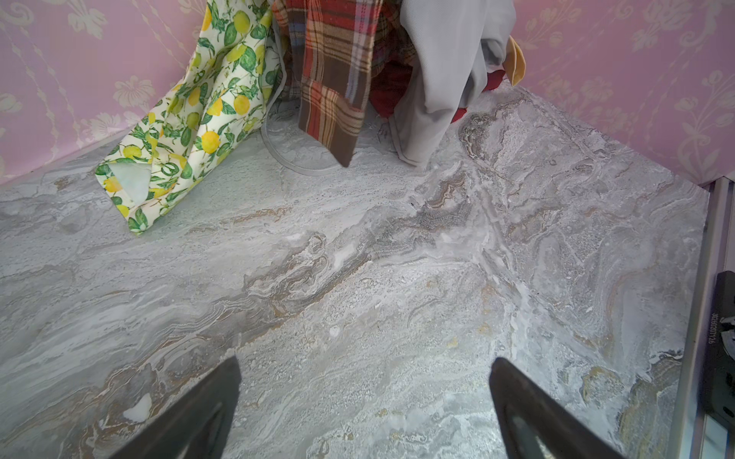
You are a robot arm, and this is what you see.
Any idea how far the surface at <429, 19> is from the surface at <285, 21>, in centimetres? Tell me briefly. Approximately 17.7 cm.
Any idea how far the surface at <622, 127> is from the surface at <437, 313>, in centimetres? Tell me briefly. Approximately 54.7 cm.
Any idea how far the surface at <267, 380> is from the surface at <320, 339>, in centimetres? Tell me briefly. Approximately 5.8 cm.
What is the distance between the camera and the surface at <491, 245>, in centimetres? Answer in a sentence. It's roughly 33.7 cm from the lens.
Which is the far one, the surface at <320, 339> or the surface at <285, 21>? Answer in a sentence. It's the surface at <285, 21>.
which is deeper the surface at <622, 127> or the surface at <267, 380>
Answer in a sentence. The farther one is the surface at <622, 127>.
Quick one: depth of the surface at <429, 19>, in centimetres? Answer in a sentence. It's about 26.6 cm away.
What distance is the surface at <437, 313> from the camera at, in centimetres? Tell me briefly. 28.9 cm or so.
